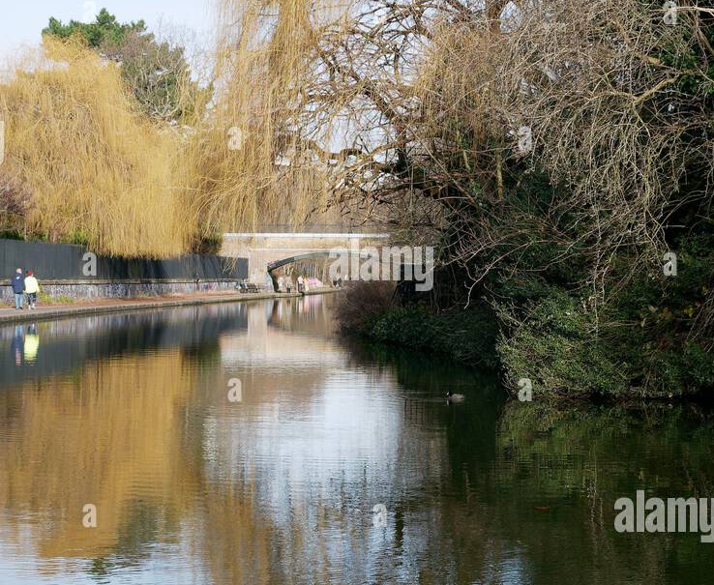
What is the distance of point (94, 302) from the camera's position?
62982 millimetres

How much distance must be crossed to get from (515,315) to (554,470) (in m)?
10.5

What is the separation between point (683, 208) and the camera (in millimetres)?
20083

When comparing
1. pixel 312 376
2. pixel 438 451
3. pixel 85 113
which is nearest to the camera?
pixel 438 451

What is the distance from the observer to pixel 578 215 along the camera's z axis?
19.4 meters

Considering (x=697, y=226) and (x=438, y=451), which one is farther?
(x=697, y=226)

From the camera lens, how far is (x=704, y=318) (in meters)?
19.6

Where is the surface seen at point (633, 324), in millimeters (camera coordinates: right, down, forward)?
(3892, 450, 20277)

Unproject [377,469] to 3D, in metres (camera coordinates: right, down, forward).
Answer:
(0.20, 1.66, 13.50)

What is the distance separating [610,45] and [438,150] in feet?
28.6

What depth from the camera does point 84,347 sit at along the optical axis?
33.4m

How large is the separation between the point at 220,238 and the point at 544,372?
4809cm

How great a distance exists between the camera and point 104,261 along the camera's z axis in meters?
67.7

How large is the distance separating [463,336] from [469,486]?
17.2 m

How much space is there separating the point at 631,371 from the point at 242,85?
1016 cm

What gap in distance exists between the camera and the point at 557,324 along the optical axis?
2095cm

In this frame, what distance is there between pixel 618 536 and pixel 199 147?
19.1m

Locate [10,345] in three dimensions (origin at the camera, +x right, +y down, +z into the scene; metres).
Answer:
(-8.00, 1.23, 33.44)

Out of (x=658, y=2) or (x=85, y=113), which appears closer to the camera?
(x=658, y=2)

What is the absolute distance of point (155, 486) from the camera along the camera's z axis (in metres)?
12.1

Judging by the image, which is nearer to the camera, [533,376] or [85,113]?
[533,376]

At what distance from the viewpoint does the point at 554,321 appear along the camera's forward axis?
2098 cm

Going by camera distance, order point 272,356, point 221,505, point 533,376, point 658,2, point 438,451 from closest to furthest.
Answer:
point 221,505
point 438,451
point 658,2
point 533,376
point 272,356
